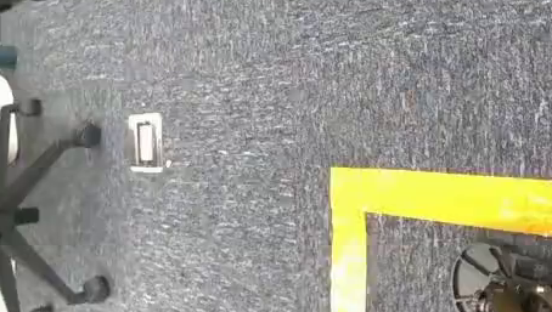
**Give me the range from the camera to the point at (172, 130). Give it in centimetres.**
110.3 centimetres.

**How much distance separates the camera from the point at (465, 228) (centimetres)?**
72.5 centimetres.

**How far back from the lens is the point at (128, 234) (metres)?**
1.222 metres.

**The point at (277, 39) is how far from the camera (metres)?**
0.912 metres.

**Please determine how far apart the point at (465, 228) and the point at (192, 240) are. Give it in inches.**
22.3 inches.

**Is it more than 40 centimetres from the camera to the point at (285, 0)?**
Yes.

